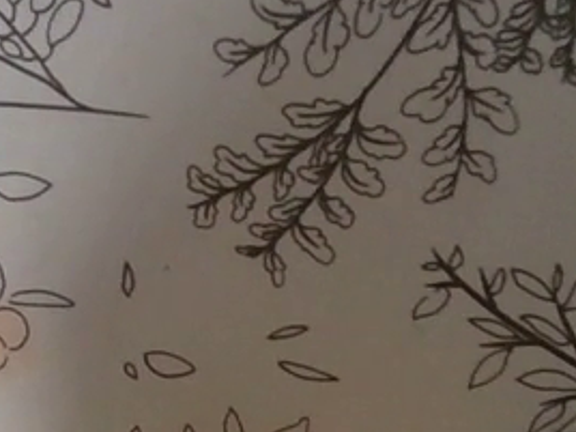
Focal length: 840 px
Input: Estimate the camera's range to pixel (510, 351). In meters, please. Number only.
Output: 0.081
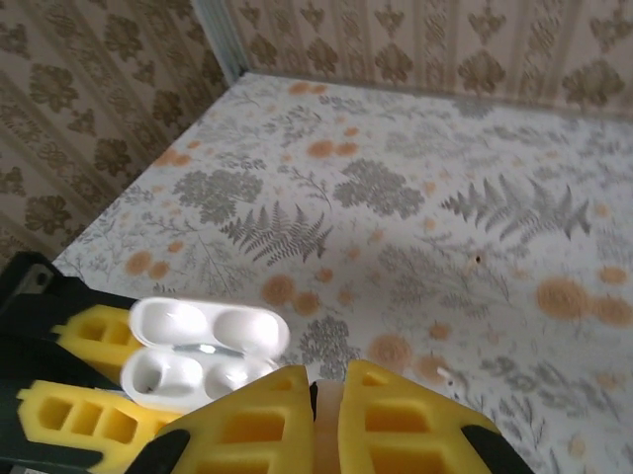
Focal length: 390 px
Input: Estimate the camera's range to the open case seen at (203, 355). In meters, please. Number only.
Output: 0.147
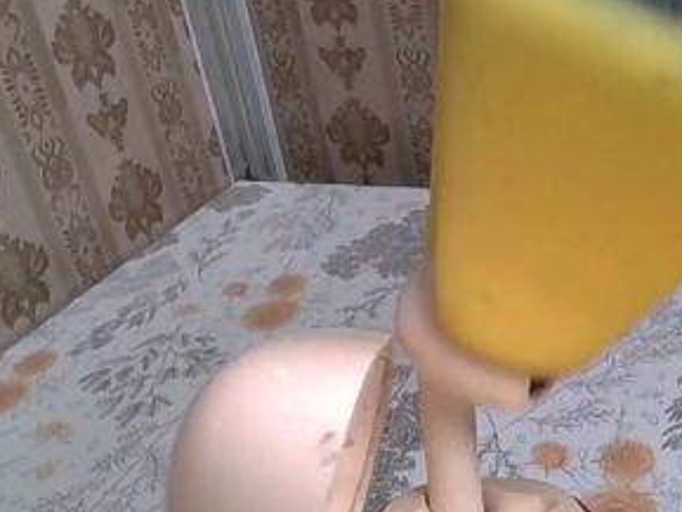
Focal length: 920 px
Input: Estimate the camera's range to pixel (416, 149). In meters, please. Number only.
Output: 0.863
